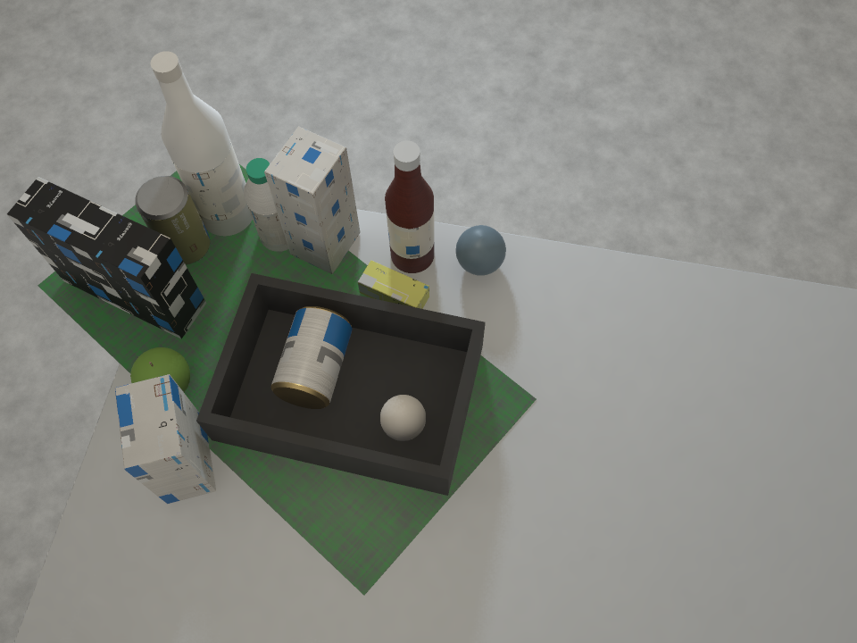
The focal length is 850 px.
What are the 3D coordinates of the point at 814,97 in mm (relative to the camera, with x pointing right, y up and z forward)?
(1044, 605, 2286)

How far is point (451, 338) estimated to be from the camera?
41.82 inches

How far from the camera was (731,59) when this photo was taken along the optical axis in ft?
7.700

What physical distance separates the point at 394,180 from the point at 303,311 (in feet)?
0.644

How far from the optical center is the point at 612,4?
2.440 m

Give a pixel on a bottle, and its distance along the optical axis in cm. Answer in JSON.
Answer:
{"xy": [201, 151], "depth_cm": 100.5}

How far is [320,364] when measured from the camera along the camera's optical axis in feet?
3.319

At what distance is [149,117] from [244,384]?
146.1cm

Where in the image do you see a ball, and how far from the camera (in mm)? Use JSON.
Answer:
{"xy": [403, 417], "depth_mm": 996}

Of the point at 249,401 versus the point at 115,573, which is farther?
the point at 249,401

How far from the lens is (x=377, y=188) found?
2.177m

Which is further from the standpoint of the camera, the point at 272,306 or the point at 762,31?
the point at 762,31

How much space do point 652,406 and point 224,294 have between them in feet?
1.893

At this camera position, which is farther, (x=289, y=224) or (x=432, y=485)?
(x=289, y=224)

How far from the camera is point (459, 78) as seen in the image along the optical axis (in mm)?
2330

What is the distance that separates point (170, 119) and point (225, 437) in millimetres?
379

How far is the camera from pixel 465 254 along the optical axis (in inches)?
43.16

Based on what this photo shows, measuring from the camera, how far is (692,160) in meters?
2.204

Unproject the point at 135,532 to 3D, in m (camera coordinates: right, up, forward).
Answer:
(-0.347, -0.250, 1.001)
